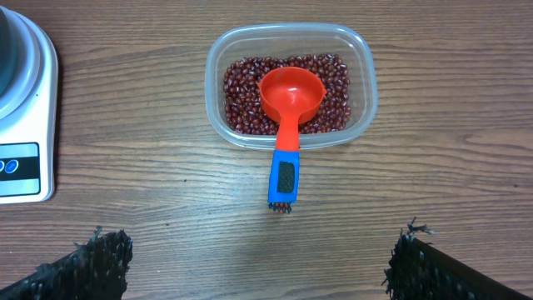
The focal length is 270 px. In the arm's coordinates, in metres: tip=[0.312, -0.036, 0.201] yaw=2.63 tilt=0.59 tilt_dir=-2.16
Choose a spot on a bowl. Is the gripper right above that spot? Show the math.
Bowl: pixel (278, 41)
Where the gripper would land: (255, 210)
Gap right in the picture ≈ 0.020 m
Gap up in the picture ≈ 0.169 m
Picture right, in the arm's axes = (cos(yaw), sin(yaw)) = (cos(2.63), sin(2.63)) = (-0.872, 0.490)
Picture up, in the arm's axes = (-sin(yaw), cos(yaw)) = (-0.490, -0.872)
Move = gap right × picture right + gap up × picture up = 0.020 × (-0.872, 0.490) + 0.169 × (-0.490, -0.872) = (-0.100, -0.138) m
New position = tip + move = (0.312, -0.036) + (-0.100, -0.138) = (0.212, -0.174) m
Length of the move = √((-0.100)² + (-0.138)²) = 0.170 m
Lined up (within 0.02 m)? 0.170 ≥ 0.02, so no
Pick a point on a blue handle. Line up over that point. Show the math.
Blue handle: pixel (284, 171)
Where the gripper would land: (255, 210)
Gap right in the picture ≈ 0.021 m
Gap up in the picture ≈ 0.037 m
Picture right, in the arm's axes = (cos(yaw), sin(yaw)) = (cos(2.63), sin(2.63)) = (-0.872, 0.490)
Picture up, in the arm's axes = (-sin(yaw), cos(yaw)) = (-0.490, -0.872)
Move = gap right × picture right + gap up × picture up = 0.021 × (-0.872, 0.490) + 0.037 × (-0.490, -0.872) = (-0.036, -0.022) m
New position = tip + move = (0.312, -0.036) + (-0.036, -0.022) = (0.276, -0.058) m
Length of the move = √((-0.036)² + (-0.022)²) = 0.042 m
Lined up before moving (within 0.02 m)? 0.042 ≥ 0.02, so no
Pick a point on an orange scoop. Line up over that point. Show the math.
Orange scoop: pixel (293, 92)
Where the gripper would land: (255, 210)
Gap right in the picture ≈ 0.039 m
Gap up in the picture ≈ 0.129 m
Picture right, in the arm's axes = (cos(yaw), sin(yaw)) = (cos(2.63), sin(2.63)) = (-0.872, 0.490)
Picture up, in the arm's axes = (-sin(yaw), cos(yaw)) = (-0.490, -0.872)
Move = gap right × picture right + gap up × picture up = 0.039 × (-0.872, 0.490) + 0.129 × (-0.490, -0.872) = (-0.097, -0.093) m
New position = tip + move = (0.312, -0.036) + (-0.097, -0.093) = (0.215, -0.129) m
Length of the move = √((-0.097)² + (-0.093)²) = 0.134 m
Lined up before moving (within 0.02 m)? 0.134 ≥ 0.02, so no
